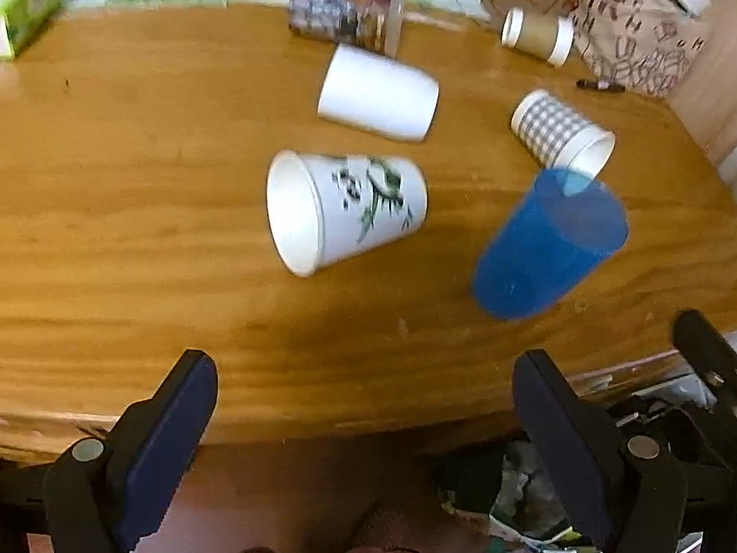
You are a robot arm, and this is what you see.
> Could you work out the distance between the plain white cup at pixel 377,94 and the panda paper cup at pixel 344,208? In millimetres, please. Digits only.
132
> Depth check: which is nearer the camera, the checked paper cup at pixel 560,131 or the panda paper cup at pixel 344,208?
panda paper cup
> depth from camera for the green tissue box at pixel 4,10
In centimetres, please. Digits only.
29.0
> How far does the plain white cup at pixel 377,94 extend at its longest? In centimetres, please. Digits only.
9.0
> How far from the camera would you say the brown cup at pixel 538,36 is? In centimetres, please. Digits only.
50.5
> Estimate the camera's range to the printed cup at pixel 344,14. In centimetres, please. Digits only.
39.5
